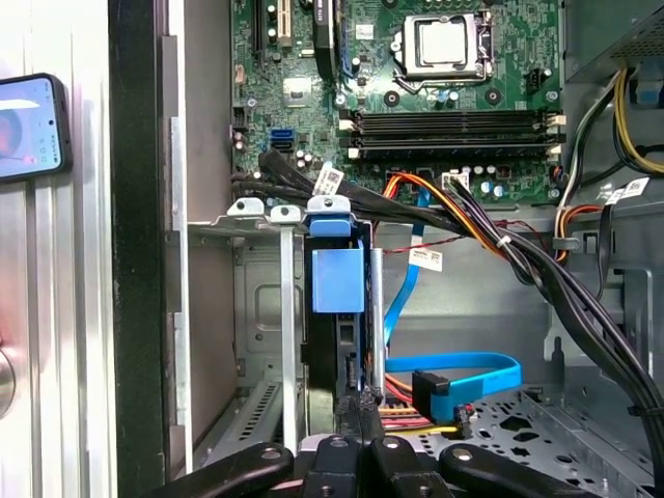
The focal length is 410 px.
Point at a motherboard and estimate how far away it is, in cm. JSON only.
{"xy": [439, 90], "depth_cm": 30.3}
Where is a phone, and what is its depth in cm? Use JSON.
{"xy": [35, 140], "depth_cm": 31.8}
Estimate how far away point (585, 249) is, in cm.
26.6
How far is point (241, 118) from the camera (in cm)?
30.0
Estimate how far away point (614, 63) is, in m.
0.279
